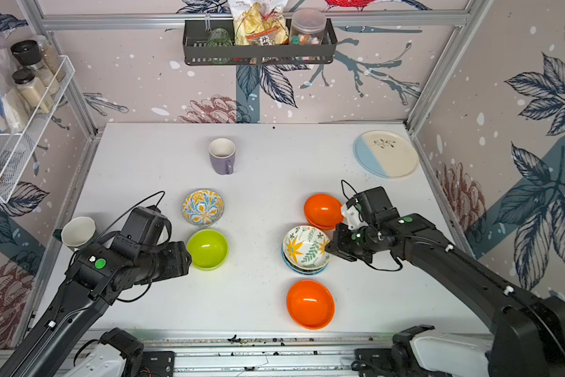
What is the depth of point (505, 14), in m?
0.840
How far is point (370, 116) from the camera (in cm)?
127.4
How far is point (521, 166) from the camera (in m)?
0.804
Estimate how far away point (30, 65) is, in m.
0.813
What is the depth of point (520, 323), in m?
0.410
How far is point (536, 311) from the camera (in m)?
0.425
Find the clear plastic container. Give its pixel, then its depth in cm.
(308, 24), 83.0 cm
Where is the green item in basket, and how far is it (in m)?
(214, 40), 0.934 m
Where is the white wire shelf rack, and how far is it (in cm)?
(5, 150), 75.7 cm
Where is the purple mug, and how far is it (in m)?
(222, 150), 1.101 m
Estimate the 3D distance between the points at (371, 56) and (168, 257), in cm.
89.2
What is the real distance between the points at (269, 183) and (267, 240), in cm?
20.1
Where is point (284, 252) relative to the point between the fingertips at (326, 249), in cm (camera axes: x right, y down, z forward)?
-10.6, 0.5, -1.1
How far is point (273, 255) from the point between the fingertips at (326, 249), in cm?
14.9
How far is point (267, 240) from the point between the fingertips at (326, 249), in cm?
17.1
